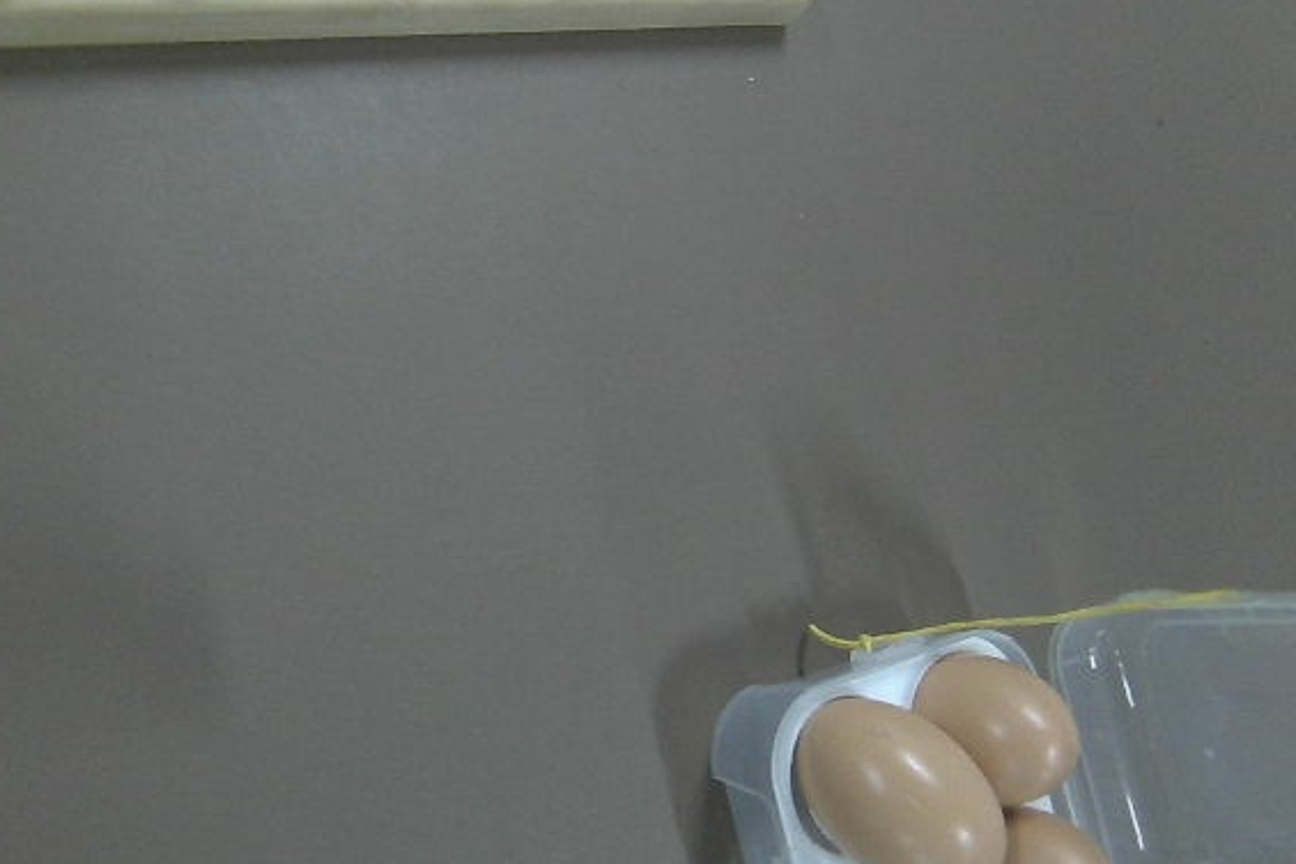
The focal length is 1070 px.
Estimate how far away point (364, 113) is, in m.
0.308
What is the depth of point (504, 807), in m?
0.291
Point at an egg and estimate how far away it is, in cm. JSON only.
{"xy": [895, 791], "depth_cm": 27.1}
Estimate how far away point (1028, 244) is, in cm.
41.5
